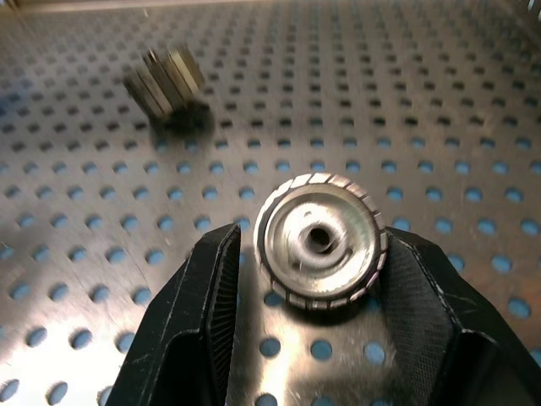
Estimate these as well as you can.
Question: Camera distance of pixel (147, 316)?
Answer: 2.6 inches

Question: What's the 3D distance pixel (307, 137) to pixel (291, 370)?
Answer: 3.9 inches

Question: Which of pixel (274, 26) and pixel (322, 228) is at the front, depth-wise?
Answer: Pixel (322, 228)

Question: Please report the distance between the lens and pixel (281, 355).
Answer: 3.7 inches

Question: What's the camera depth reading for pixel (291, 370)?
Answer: 3.6 inches

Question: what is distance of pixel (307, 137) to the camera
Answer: 6.1 inches

